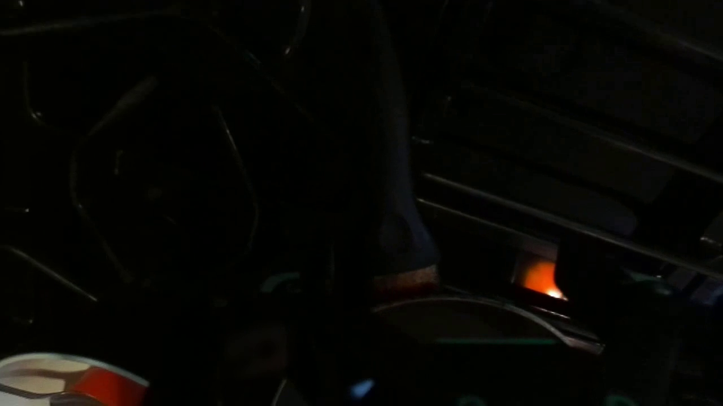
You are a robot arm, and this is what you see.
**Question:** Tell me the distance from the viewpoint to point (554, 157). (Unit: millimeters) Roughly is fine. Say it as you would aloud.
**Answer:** two hundred fifty-seven millimetres

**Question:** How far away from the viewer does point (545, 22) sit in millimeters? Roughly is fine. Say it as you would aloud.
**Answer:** two hundred twenty millimetres

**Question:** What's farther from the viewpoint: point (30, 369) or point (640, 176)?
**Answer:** point (640, 176)

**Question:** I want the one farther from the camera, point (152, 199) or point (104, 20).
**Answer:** point (152, 199)

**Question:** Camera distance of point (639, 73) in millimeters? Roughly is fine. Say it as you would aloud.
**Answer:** two hundred thirty-one millimetres

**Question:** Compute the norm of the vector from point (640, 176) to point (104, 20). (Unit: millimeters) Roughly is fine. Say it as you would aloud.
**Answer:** three hundred thirteen millimetres

